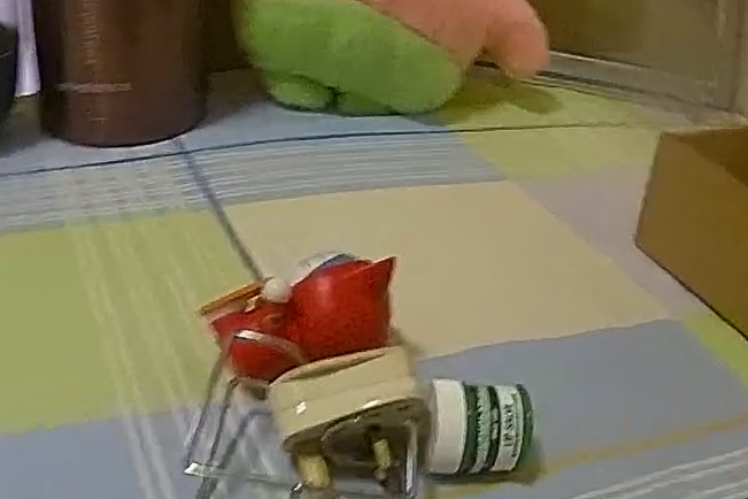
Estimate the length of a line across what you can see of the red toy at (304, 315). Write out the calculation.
Physical size ≈ 6.4 cm
Opposite edges: (219, 343), (389, 288)
Size in pixels = √((389 − 219)² + (343 − 288)²) = 179 px
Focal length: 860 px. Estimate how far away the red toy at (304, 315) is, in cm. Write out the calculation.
Depth = focal length × physical size / size in pixels = 860 × 6.4 / 179 = 30.7 cm
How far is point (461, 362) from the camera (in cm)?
33.6
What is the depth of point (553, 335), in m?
0.354
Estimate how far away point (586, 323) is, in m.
0.361
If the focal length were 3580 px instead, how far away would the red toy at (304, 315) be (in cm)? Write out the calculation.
Depth = focal length × physical size / size in pixels = 3580 × 6.4 / 179 = 128.0 cm
